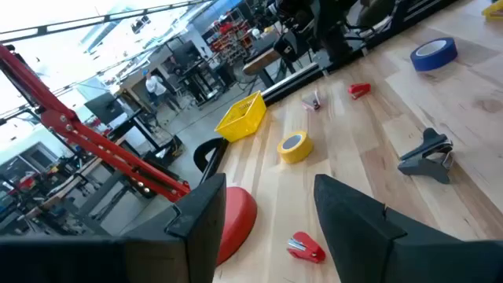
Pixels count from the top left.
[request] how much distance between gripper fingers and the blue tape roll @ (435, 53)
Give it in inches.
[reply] 17.2 in
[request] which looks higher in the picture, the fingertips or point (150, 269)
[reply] the fingertips
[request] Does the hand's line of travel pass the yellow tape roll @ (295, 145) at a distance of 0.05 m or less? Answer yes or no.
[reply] no
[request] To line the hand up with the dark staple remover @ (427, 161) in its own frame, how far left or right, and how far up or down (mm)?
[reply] 162 mm right, 46 mm down
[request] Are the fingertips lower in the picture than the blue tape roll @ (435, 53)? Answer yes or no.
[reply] yes
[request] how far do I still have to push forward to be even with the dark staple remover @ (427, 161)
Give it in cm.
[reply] 13.4 cm
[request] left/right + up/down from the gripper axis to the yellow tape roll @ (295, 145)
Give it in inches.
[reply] 2.5 in right, 3.8 in down
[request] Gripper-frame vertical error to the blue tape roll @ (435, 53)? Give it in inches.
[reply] 2.1 in up
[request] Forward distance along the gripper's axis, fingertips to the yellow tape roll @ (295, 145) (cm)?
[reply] 31.8 cm
